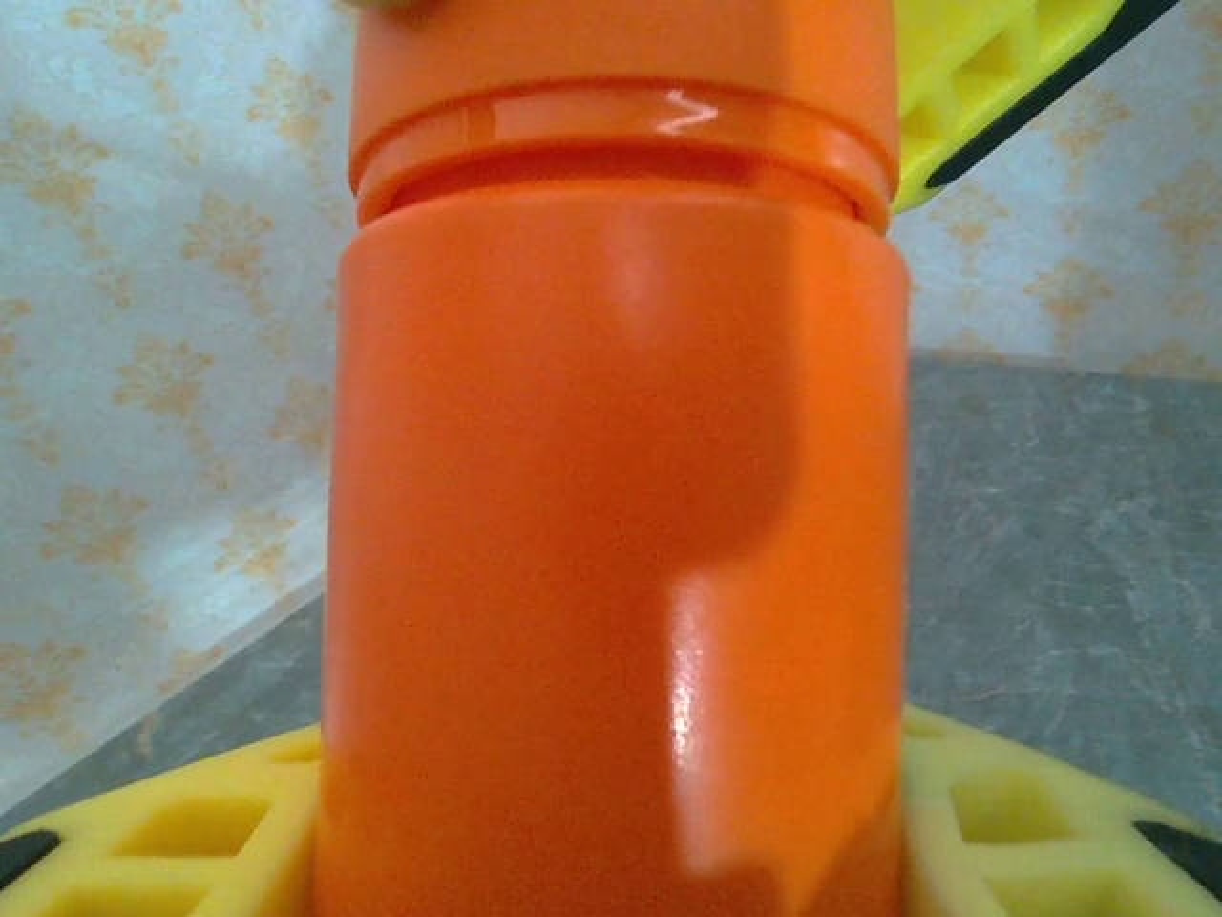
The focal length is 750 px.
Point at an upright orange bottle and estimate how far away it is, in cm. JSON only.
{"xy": [611, 537], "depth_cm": 5.2}
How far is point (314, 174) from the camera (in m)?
0.496
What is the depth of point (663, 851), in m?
0.053
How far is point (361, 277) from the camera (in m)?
0.060
